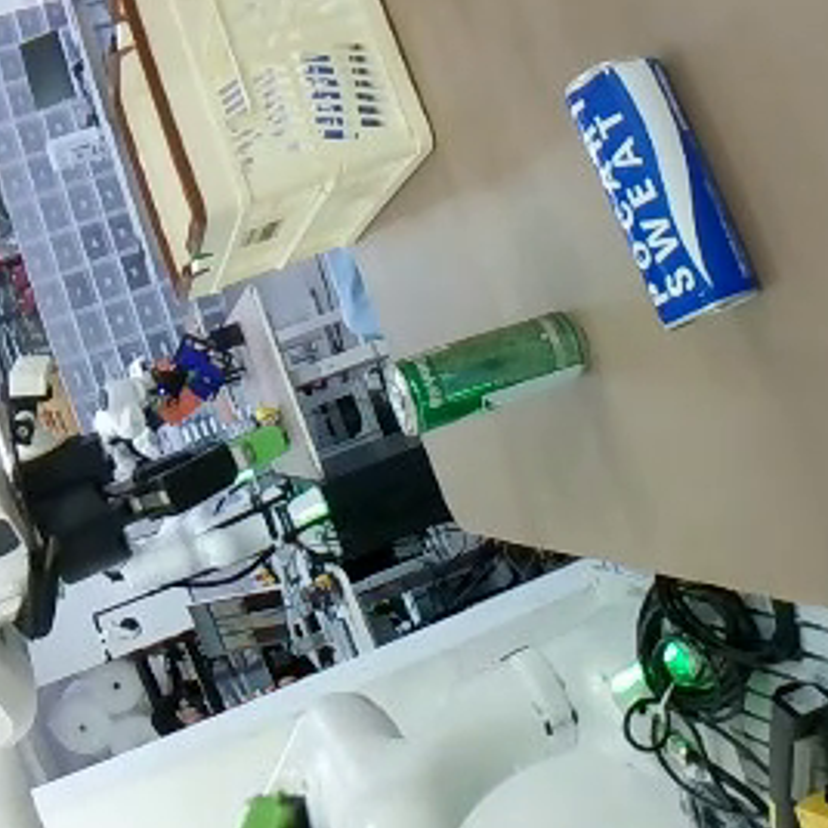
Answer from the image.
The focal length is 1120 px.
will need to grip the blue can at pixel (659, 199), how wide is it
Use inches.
around 1.9 in

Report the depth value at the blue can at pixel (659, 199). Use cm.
around 51.3 cm

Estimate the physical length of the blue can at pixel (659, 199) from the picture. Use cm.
around 12.9 cm

